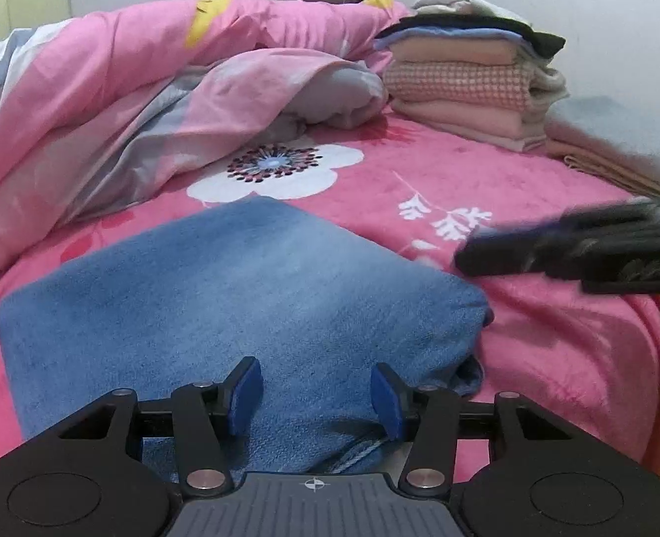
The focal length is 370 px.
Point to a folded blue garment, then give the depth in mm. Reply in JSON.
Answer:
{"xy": [225, 295], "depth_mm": 191}

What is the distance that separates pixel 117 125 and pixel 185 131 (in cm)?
9.5

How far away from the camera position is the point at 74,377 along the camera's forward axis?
0.14 metres

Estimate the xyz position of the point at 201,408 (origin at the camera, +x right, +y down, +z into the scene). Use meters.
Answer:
(-0.033, 0.036, 0.087)

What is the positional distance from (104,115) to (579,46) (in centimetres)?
158.6

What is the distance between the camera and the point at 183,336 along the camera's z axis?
165 mm

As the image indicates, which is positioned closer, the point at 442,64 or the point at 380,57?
the point at 442,64

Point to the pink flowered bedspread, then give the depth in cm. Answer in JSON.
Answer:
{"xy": [562, 355], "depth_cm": 19.4}

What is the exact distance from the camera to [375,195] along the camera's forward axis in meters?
0.39

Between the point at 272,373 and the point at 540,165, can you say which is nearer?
the point at 272,373

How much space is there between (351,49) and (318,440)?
0.77 meters

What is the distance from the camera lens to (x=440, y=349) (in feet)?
0.55

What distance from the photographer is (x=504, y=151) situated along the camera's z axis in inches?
20.83

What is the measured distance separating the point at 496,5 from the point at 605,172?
1.37 metres

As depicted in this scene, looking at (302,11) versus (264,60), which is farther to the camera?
(302,11)

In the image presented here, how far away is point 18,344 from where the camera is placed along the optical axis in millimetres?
150

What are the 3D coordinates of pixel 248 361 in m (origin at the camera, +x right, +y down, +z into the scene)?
(-0.030, 0.034, 0.134)

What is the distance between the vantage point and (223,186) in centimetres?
46.1

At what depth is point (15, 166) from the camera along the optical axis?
30.4 cm
